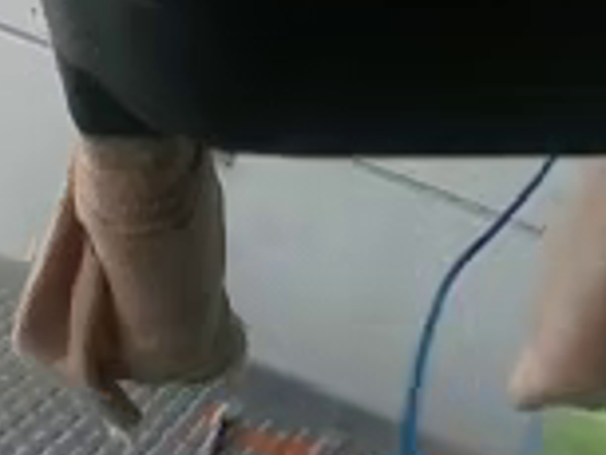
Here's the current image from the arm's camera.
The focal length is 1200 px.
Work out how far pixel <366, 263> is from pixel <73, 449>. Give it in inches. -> Around 20.3 inches
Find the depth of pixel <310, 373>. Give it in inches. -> Around 33.5 inches
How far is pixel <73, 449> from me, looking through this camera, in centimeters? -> Around 58.3 centimeters
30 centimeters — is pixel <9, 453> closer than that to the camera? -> No
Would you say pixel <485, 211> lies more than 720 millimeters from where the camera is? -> Yes
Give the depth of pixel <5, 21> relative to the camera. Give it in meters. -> Around 1.186 meters
